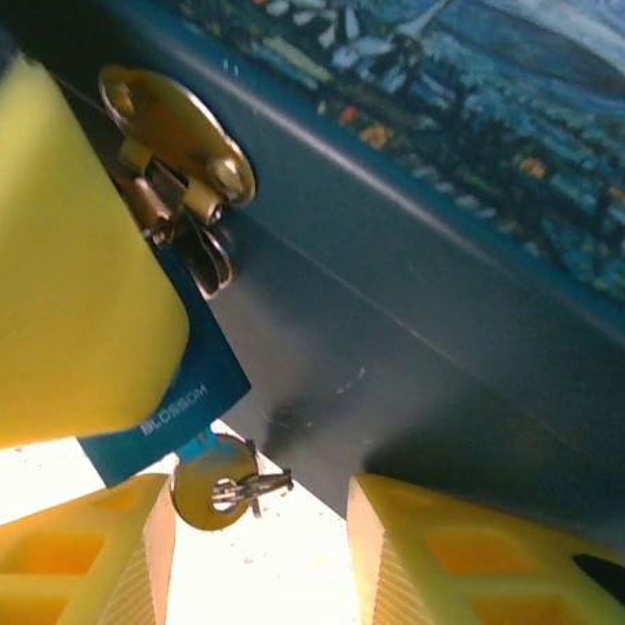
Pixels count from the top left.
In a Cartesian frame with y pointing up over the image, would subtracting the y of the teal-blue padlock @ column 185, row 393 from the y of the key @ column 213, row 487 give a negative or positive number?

Negative

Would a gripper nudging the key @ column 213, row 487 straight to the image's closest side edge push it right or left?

Left

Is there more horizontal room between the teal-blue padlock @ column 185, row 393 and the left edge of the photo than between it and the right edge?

No

